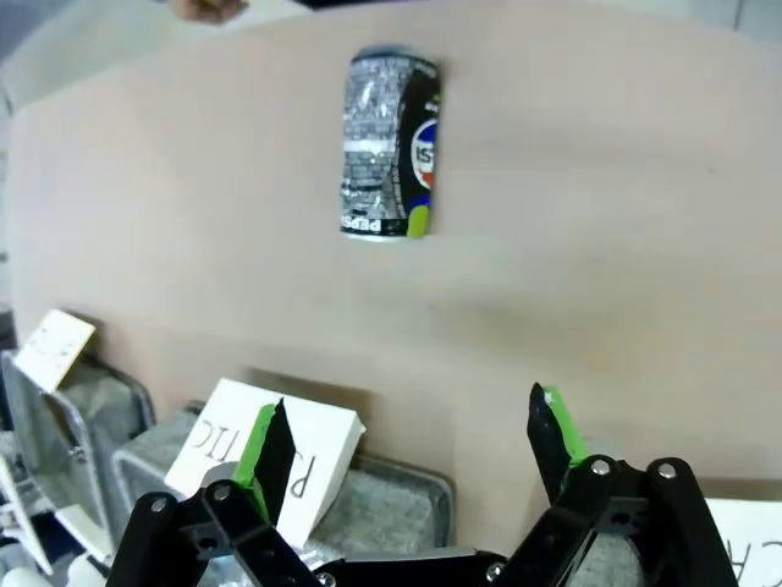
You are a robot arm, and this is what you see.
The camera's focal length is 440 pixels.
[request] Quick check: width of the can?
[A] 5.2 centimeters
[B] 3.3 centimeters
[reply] A
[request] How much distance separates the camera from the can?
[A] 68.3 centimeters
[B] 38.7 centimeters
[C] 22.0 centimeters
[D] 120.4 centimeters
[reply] C
